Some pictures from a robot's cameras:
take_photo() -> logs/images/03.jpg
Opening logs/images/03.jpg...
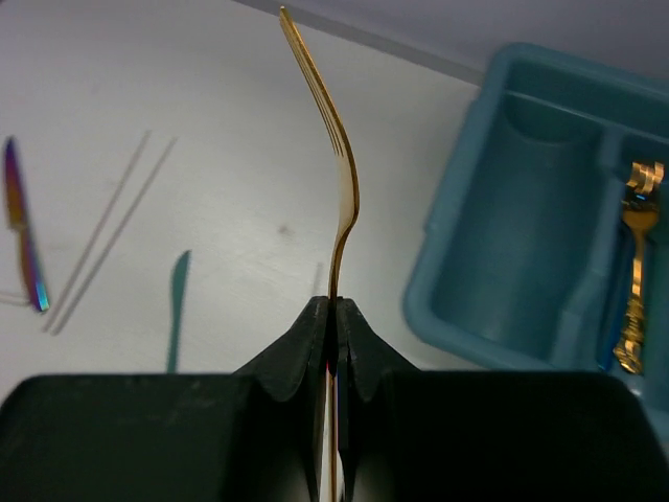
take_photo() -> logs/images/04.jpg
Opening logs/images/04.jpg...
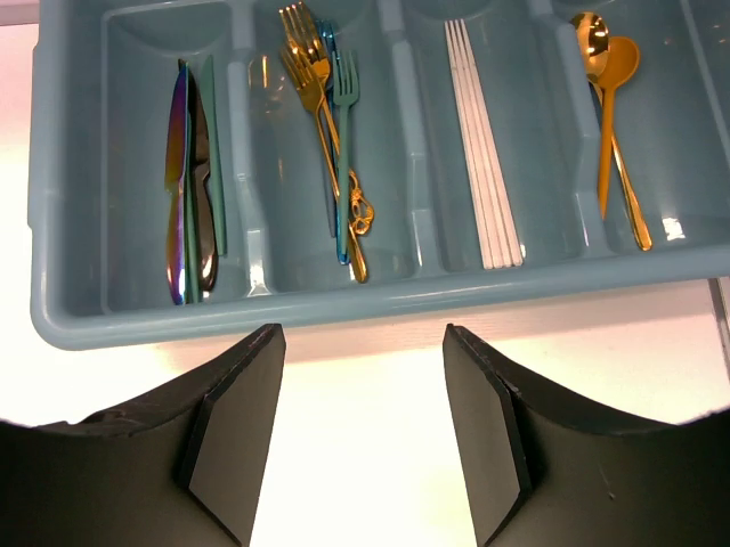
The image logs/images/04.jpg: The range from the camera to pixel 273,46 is 14.7 in.
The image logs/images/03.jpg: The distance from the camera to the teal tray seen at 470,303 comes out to 14.7 in.
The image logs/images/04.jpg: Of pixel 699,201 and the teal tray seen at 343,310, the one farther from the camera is pixel 699,201.
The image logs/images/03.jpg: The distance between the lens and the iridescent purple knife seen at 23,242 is 16.2 in.
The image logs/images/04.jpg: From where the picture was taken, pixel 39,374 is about 14.0 in away.
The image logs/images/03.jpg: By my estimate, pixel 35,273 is 15.7 in from the camera.
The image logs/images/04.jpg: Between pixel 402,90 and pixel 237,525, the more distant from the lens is pixel 402,90.
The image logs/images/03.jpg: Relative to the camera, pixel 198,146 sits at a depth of 17.6 in.
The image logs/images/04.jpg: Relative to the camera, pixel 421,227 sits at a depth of 12.5 in.
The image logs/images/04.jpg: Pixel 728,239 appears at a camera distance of 12.7 in.
